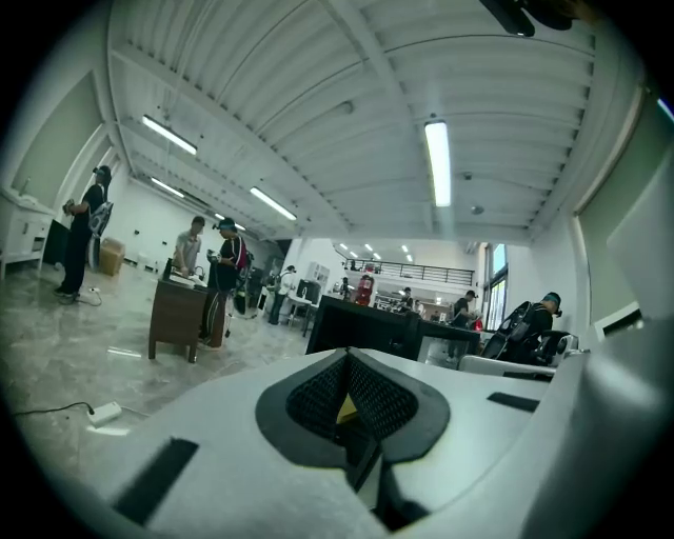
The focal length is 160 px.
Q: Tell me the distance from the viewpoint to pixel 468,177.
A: About 1.601 metres from the camera.
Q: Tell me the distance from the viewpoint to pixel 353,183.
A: About 2.470 metres from the camera.
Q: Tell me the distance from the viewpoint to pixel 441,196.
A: About 1.708 metres from the camera.
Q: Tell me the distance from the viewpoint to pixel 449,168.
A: About 1.295 metres from the camera.
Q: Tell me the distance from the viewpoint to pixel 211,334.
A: About 1.478 metres from the camera.
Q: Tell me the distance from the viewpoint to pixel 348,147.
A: About 1.780 metres from the camera.
